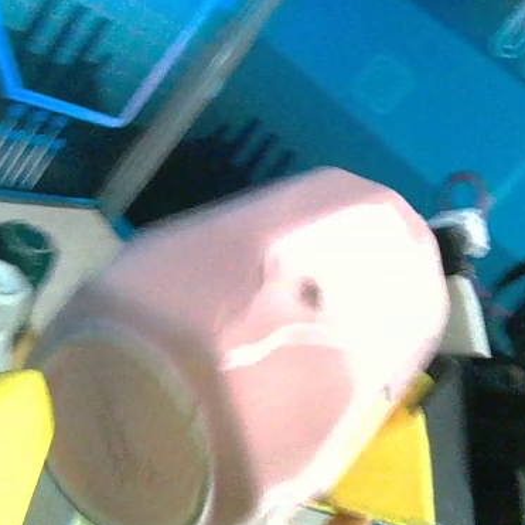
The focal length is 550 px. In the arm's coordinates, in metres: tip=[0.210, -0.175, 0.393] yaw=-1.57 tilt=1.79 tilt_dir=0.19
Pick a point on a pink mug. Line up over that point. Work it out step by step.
Pink mug: pixel (225, 368)
Going straight down, the gripper lands at: (239, 495)
Offset right in the picture ≈ -0.015 m
Offset up in the picture ≈ 0.009 m
Picture right, in the arm's axes = (cos(yaw), sin(yaw)) = (cos(-1.57), sin(-1.57)) = (0.001, -1.000)
Picture up, in the arm's axes = (-sin(yaw), cos(yaw)) = (1.000, 0.001)
Move = offset right · picture right + offset up · picture up = -0.015 · (0.001, -1.000) + 0.009 · (1.000, 0.001) = (0.009, 0.015) m
New position = tip + move = (0.210, -0.175) + (0.009, 0.015) = (0.219, -0.160) m
Distance to move = √(0.009² + 0.015²) = 0.017 m
Lined up before the move (within 0.02 m)? 0.017 < 0.02, so yes
